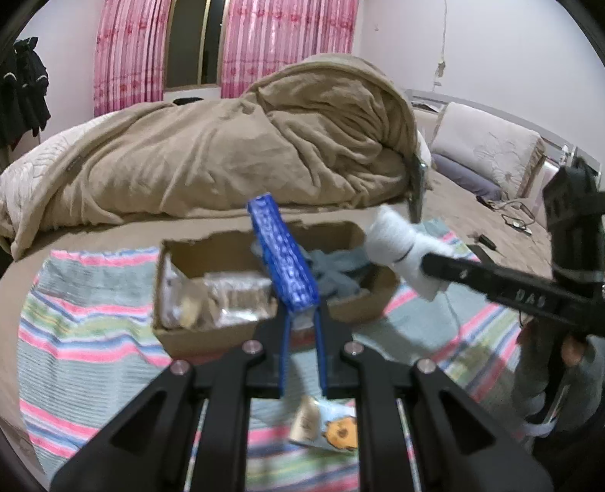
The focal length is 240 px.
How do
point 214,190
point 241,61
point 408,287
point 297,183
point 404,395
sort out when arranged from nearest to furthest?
point 404,395
point 408,287
point 214,190
point 297,183
point 241,61

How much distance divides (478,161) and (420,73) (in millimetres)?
1243

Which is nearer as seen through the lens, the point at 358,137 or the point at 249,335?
the point at 249,335

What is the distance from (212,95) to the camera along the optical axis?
2.186 m

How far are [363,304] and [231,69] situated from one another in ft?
9.138

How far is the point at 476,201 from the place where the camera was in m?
0.837

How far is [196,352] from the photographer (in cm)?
19.9

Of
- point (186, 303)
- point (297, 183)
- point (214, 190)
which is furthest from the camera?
point (297, 183)

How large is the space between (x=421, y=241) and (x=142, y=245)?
0.441 meters

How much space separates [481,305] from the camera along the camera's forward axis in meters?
0.305

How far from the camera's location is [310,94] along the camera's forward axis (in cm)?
47.7

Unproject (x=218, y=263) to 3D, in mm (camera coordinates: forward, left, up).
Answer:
(285, 106, -22)

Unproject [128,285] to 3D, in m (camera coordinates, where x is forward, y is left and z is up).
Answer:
(0.267, 0.250, -0.058)

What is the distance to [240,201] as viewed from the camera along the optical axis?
478 mm

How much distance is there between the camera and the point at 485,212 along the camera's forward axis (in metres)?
0.741

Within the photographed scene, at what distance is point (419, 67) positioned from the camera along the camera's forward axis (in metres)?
1.493

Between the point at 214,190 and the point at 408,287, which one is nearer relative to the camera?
the point at 408,287

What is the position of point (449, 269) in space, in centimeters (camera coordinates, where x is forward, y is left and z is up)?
(14.8, -10.8, -1.8)

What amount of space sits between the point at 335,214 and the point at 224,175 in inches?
10.62

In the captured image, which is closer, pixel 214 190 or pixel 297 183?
pixel 214 190

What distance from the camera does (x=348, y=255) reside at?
0.295m

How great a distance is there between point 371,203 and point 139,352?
1.975 ft

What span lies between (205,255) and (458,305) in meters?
0.373
